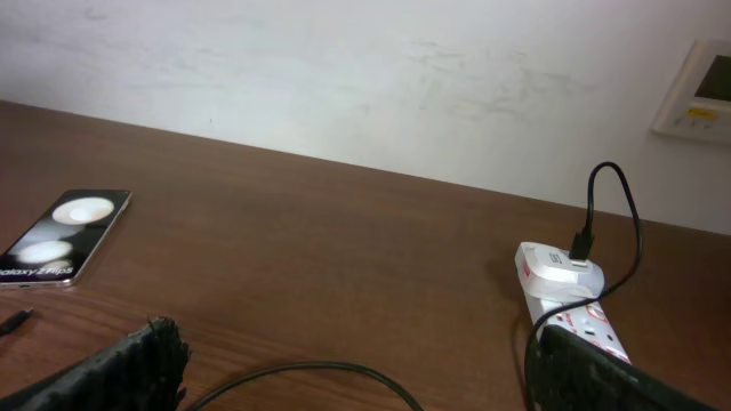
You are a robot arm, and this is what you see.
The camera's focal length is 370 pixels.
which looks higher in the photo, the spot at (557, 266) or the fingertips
the spot at (557, 266)
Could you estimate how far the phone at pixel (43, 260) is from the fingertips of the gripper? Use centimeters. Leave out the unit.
37.5
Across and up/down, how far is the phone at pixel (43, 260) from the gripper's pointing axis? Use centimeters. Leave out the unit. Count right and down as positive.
(-29.1, 11.4)
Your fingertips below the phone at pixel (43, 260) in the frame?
yes
